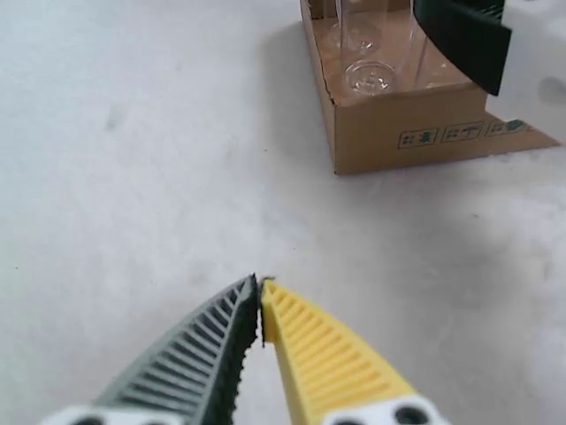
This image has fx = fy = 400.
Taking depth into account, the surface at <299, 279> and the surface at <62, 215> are 14 centimetres apart.
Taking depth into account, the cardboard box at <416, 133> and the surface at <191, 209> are 12 centimetres apart.
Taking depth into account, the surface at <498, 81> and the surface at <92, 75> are 27 centimetres apart.
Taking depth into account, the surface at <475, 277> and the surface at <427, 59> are 15 centimetres apart.
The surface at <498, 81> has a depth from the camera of 13 centimetres.
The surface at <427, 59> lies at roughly 26 centimetres from the camera.
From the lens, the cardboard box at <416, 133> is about 20 centimetres away.
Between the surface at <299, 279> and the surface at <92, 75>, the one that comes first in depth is the surface at <299, 279>.
